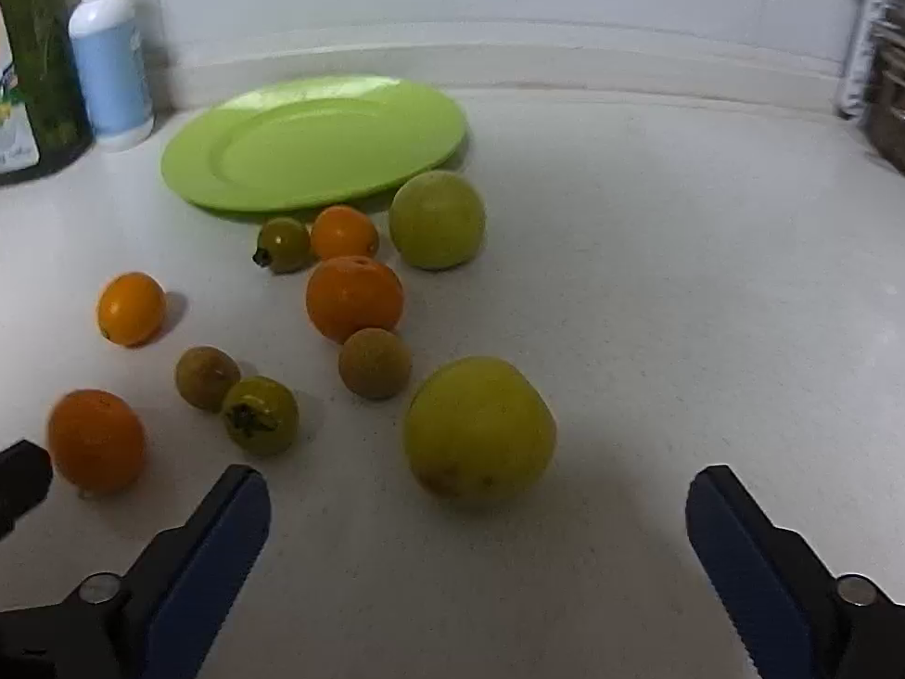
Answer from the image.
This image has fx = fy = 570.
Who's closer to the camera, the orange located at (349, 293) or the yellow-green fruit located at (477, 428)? The yellow-green fruit is in front.
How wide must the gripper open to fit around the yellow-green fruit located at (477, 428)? Looks like 4.7cm.
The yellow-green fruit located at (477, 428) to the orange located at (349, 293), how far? My estimate is 9.3cm.
